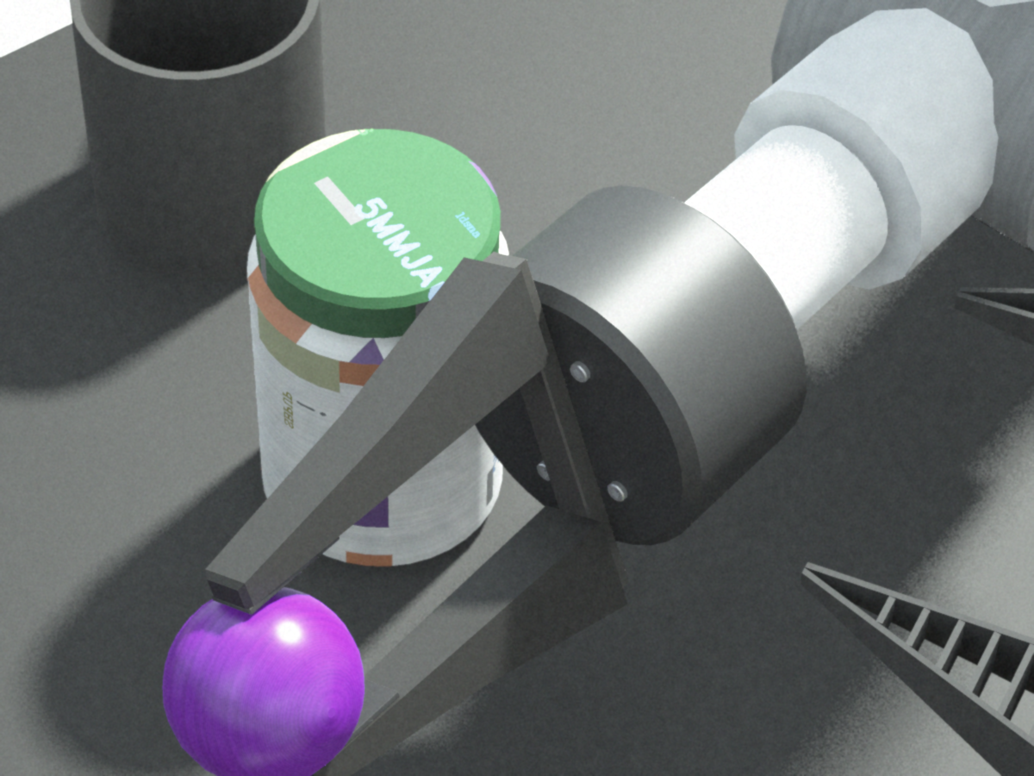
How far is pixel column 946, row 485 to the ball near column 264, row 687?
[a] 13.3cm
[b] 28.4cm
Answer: b
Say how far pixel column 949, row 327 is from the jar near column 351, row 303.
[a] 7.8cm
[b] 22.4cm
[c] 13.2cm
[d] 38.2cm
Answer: b
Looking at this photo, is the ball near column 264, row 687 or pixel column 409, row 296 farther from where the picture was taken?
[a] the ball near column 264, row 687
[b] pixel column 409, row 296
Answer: b
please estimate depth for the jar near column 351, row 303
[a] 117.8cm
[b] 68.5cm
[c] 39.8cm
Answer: b
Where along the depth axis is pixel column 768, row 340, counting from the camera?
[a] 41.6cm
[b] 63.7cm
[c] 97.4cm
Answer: b
